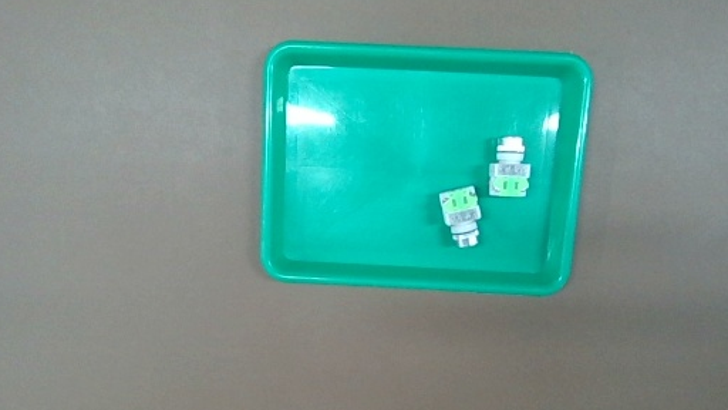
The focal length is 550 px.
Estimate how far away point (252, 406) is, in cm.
66.4
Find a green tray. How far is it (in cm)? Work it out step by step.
Position in the image: (377, 128)
Edge pixels: (265, 161), (580, 175)
Size in the image = sqrt((580 - 265)**2 + (175 - 161)**2) = 315 px
Physical size ~ 33.4 cm
Depth = focal length * physical size / size in the image = 550 * 33.4 / 315 = 58.3 cm
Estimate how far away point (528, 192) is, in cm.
60.6
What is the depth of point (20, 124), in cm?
60.8
